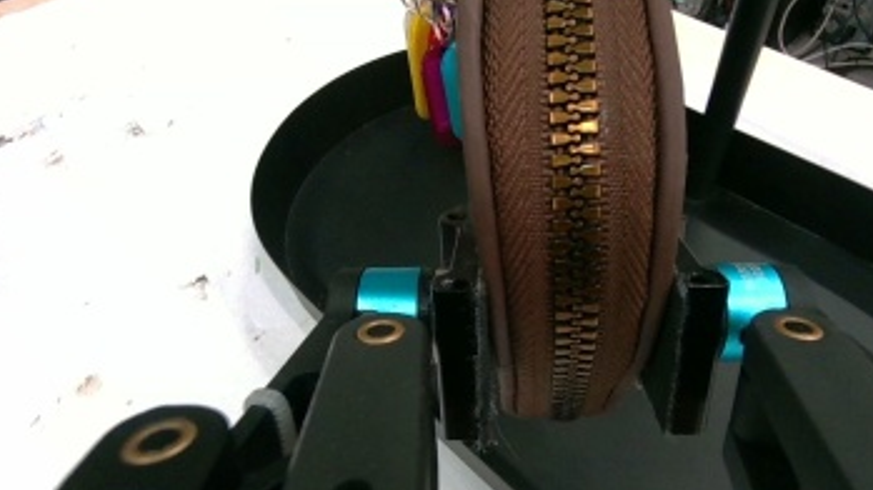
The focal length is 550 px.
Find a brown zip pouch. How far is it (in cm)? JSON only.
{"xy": [571, 101], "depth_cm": 7.6}
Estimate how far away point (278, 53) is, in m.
0.310
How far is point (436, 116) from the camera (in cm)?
22.3
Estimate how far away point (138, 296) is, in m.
0.212
